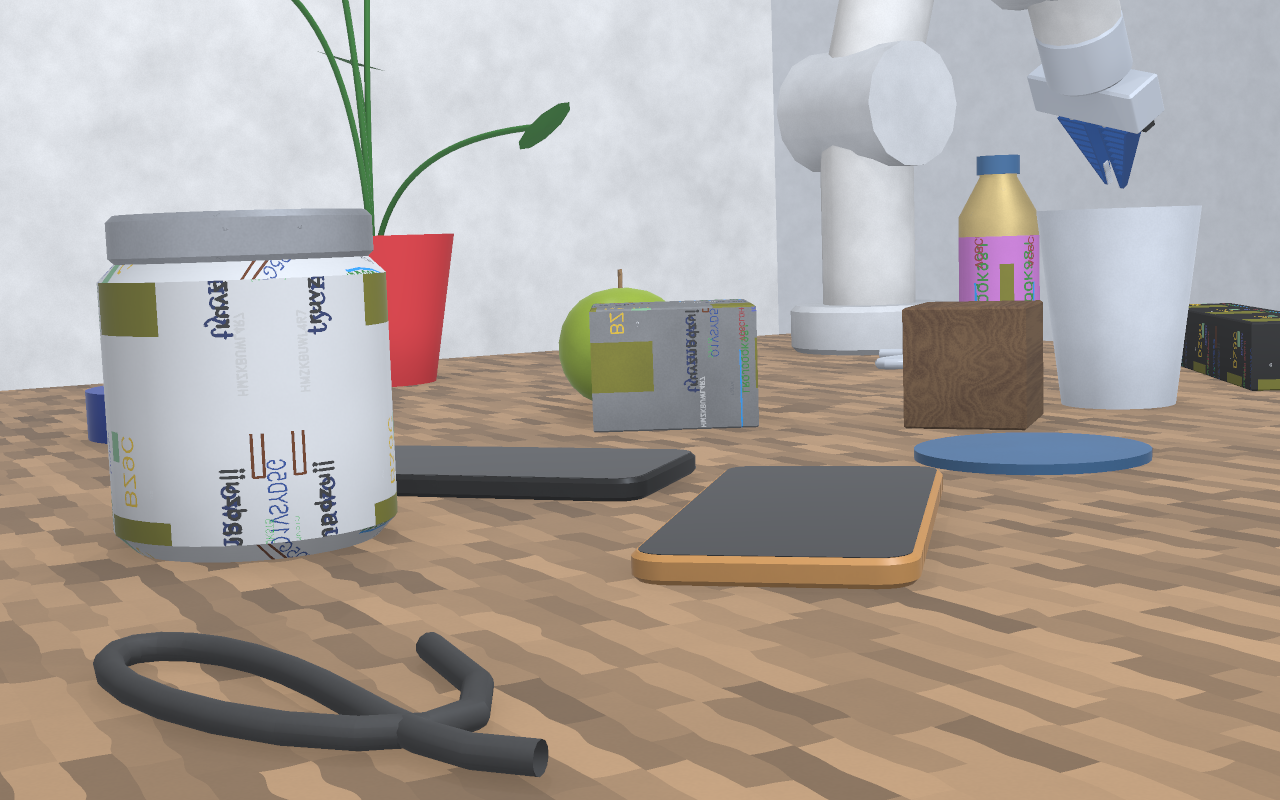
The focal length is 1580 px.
Query: Estimate the distance between the camera and the cup at pixel [1119, 301].
(A) 448 mm (B) 756 mm
Result: B
Query: Give me the direct distance from the bottle at pixel [998, 236] to the box at pixel [1234, 344].
(A) 470 mm (B) 850 mm (C) 1537 mm (D) 260 mm
Result: D
Query: Along the viewing direction, how far away is the cube at pixel [973, 365]?
(A) 162 mm (B) 707 mm (C) 1476 mm (D) 339 mm
Result: B
Query: Quick one: pixel [405, 753] nearer the lens than pixel [839, 471]?
(A) No (B) Yes
Result: B
Query: depth of the box at pixel [1234, 344]
(A) 470 mm (B) 856 mm
Result: B
